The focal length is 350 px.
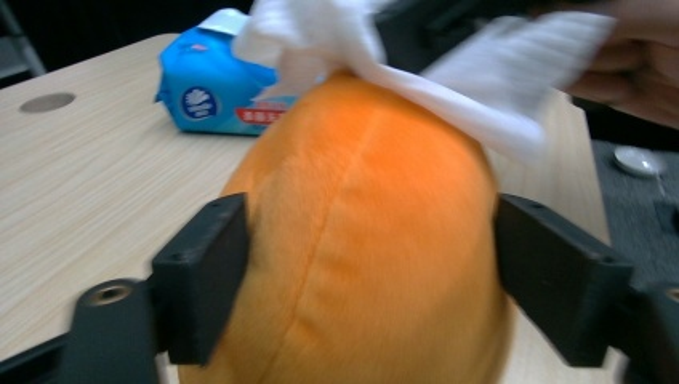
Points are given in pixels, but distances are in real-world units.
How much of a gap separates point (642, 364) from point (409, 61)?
3.67 inches

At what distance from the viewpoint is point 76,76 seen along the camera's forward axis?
42.6 centimetres

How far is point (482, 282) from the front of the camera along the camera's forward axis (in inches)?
3.27

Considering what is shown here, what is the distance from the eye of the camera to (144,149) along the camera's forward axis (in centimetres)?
29.4

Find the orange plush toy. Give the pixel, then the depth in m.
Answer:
(369,247), 0.085 m

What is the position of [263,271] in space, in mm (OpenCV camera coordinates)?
(-17, 18, 77)

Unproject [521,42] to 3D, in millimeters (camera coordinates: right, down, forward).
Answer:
(51, -42, 98)

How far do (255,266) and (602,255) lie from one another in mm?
70

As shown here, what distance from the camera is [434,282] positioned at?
86 millimetres

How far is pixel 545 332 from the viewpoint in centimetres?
7.5

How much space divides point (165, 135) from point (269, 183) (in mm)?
271

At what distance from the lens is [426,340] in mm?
83

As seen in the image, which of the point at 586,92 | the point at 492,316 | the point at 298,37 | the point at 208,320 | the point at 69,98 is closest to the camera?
the point at 208,320

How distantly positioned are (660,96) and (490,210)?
0.14 meters

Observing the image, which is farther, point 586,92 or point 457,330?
point 586,92

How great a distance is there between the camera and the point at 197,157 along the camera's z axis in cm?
28.4

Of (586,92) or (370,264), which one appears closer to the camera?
(370,264)

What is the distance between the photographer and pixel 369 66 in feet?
0.34
